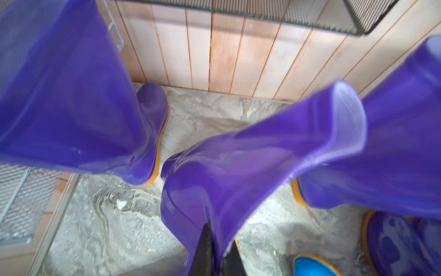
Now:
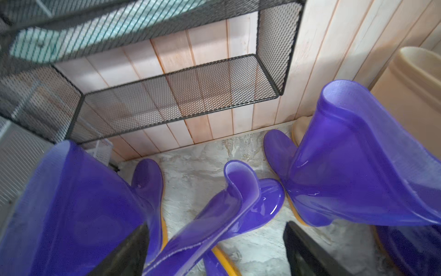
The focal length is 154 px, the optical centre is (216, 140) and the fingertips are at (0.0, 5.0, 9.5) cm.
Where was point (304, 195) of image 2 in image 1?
[325, 168]
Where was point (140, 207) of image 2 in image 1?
[143, 123]
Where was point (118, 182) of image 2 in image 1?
[126, 78]
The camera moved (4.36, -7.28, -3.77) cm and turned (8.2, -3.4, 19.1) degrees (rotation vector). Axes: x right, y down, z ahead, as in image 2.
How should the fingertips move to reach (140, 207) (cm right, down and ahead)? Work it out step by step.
In image 1: (143, 123)
Lens distortion: small, but non-square pixels can throw off triangulation
Depth by eye: about 29.8 cm
Right of the camera: about -14.6 cm
Down from the camera: about 11.9 cm
Offset = (right, down, depth) - fingertips = (-14.6, 11.9, 29.8) - (0.0, 5.0, 9.5) = (-14.6, 6.9, 20.3) cm
Between the fingers? no
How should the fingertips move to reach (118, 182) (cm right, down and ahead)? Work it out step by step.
In image 1: (126, 78)
Lens distortion: small, but non-square pixels can throw off triangulation
Depth by eye: about 26.3 cm
Right of the camera: about -16.7 cm
Down from the camera: about 6.5 cm
Offset = (right, down, depth) - fingertips = (-16.7, 6.5, 26.3) - (0.0, 5.0, 9.5) = (-16.7, 1.5, 16.8) cm
Between the fingers? no
